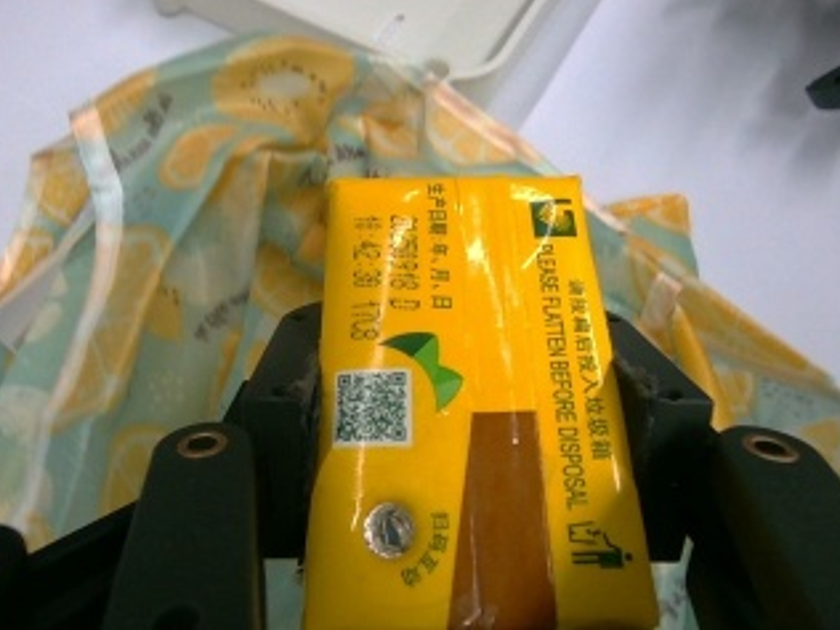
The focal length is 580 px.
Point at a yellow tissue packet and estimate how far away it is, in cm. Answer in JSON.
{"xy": [474, 519], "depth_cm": 7.0}
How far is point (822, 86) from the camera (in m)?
0.249
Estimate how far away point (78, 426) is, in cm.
12.1
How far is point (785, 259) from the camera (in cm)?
25.6
